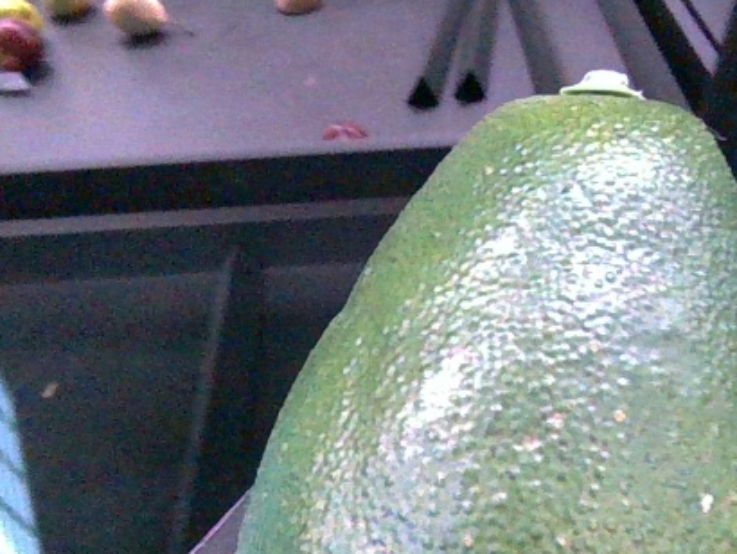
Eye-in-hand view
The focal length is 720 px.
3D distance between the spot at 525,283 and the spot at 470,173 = 17 mm
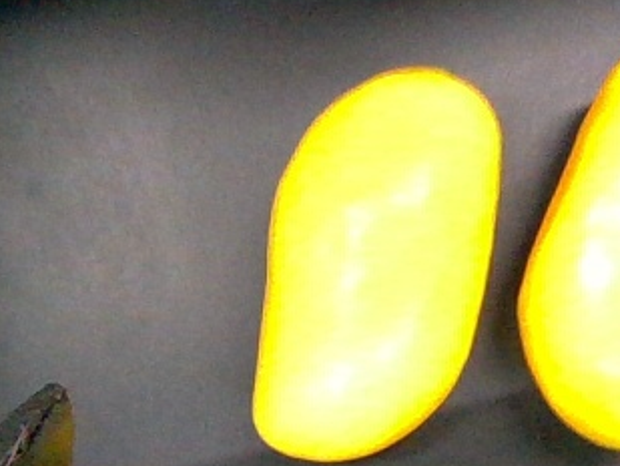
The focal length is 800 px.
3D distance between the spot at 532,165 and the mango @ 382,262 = 59 mm
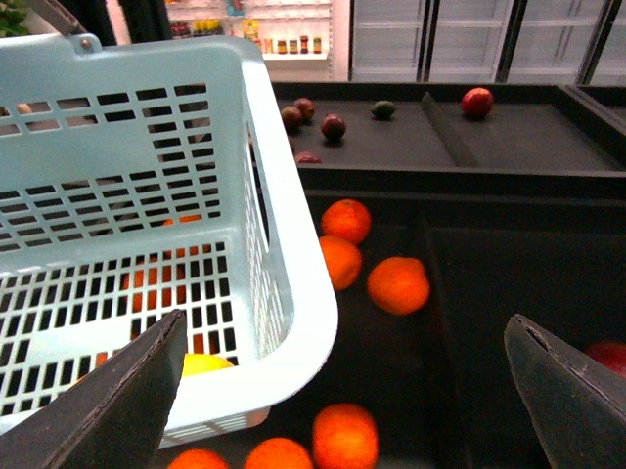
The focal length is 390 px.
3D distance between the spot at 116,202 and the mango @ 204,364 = 179 mm
